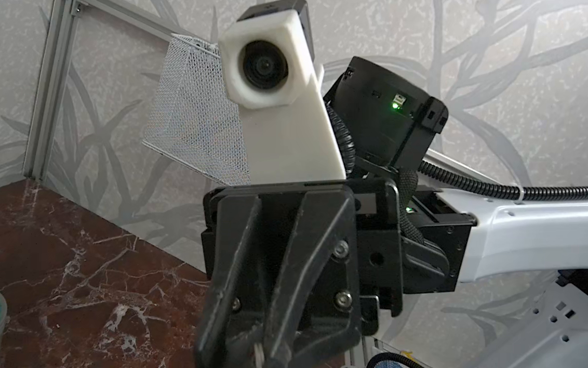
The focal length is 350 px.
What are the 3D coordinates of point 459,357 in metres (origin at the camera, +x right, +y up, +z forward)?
(0.330, -0.328, 0.749)

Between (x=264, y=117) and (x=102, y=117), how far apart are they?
65.6 cm

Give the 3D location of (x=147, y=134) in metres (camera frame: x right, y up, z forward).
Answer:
(-0.249, 0.078, 0.568)

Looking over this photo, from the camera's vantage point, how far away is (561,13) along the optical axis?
577mm

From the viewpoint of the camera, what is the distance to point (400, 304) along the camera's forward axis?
181mm

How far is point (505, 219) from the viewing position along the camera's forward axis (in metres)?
0.28

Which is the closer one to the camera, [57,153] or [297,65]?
[297,65]

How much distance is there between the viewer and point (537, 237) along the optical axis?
0.29m

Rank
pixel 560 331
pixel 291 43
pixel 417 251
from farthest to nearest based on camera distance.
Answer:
pixel 560 331
pixel 417 251
pixel 291 43

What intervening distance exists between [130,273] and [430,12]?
2.115 feet

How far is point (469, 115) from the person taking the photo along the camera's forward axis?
2.053 feet

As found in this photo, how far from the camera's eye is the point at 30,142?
680 millimetres

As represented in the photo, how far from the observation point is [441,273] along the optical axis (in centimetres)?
26.0

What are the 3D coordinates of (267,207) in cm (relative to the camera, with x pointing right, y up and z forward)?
(-1.3, -1.0, 16.7)

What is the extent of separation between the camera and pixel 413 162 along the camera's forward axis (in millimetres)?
252

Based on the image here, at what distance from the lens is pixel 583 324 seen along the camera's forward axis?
35.1 cm

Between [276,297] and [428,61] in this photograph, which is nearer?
[276,297]

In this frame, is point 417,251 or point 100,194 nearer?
point 417,251

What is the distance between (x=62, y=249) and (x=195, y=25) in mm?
433

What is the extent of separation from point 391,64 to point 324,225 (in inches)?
21.28

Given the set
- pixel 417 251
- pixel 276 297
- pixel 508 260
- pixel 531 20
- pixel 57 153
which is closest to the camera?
pixel 276 297

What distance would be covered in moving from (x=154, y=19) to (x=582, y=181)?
30.78 inches

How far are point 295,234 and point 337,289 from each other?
3.6 centimetres
